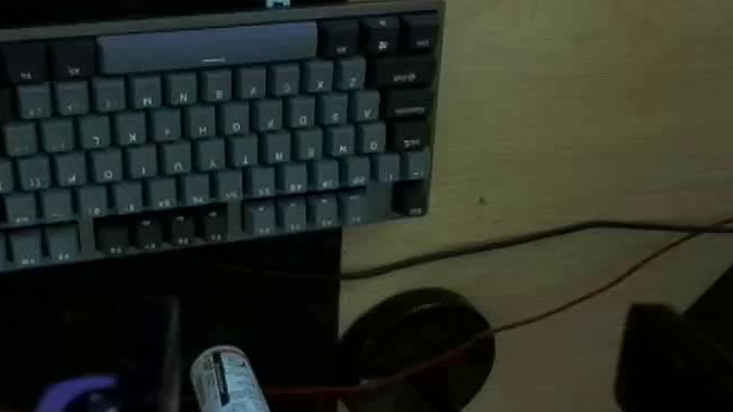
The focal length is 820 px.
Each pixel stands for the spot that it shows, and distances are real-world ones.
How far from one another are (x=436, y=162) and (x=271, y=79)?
0.146m

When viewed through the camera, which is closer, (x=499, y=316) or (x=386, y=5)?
(x=386, y=5)

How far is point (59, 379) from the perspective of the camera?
510 mm

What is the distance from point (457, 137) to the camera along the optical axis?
0.545 m

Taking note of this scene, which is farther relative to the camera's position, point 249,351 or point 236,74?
point 249,351

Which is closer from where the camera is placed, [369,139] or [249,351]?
[369,139]

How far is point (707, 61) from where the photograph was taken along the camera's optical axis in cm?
59.4

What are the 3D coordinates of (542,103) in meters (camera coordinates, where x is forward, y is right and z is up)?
(0.558, 0.113, 0.067)

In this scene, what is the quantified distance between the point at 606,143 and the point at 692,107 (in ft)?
0.218

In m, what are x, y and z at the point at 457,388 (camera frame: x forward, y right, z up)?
(0.623, 0.067, -0.137)

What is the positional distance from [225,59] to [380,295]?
0.734ft

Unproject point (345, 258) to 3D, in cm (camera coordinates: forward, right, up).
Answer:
(55.7, -1.5, -3.6)

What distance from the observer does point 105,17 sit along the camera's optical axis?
1.382 feet

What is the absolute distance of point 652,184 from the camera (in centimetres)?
62.7

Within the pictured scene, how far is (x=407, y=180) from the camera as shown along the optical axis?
50.7cm

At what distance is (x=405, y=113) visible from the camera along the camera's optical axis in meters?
0.484

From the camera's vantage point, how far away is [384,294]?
583mm

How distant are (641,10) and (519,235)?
0.545 ft

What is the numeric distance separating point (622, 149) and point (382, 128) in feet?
0.675

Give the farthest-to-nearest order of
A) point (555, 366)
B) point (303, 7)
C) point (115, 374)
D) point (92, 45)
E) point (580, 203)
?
point (555, 366)
point (580, 203)
point (115, 374)
point (303, 7)
point (92, 45)

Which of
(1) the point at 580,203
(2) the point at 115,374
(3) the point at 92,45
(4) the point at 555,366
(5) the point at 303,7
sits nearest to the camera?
(3) the point at 92,45

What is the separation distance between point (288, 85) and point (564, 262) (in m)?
0.283

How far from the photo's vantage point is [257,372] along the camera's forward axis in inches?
22.44
